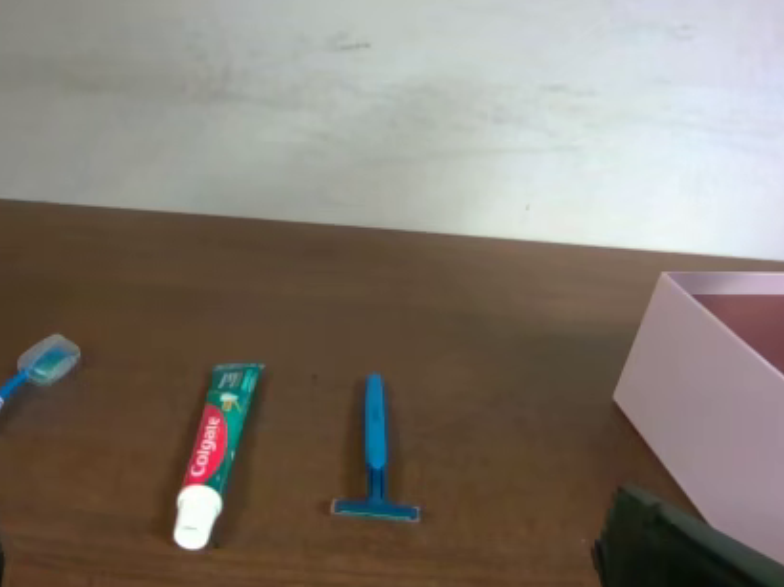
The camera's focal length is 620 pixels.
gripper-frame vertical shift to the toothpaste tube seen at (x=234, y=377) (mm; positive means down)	135
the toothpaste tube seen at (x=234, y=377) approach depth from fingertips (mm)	250
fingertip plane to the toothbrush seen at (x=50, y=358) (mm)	265
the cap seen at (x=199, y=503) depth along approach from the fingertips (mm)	145
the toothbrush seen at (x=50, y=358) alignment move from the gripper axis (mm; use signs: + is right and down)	-161, 131
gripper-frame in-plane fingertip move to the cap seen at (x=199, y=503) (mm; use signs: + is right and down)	-49, 136
